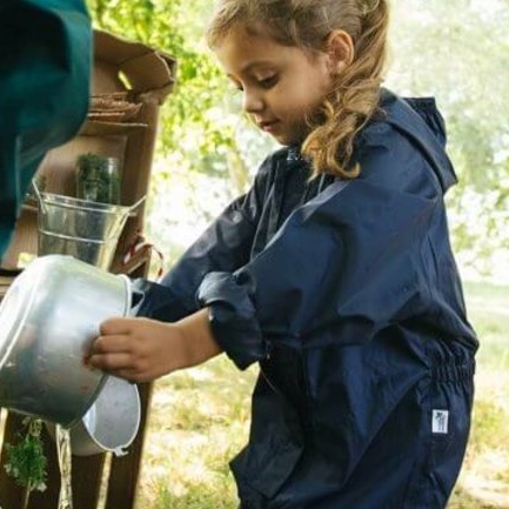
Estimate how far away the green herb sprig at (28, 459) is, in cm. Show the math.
Opposite edges: (27, 418), (27, 491)
Physical span ≈ 18.2 cm
Span in pixels = 491 - 418 = 73 px
Focal length ≈ 910 px
Distance from the camera = focal length · physical span / span in pixels = 910 · 18.2 / 73 = 226.9 cm
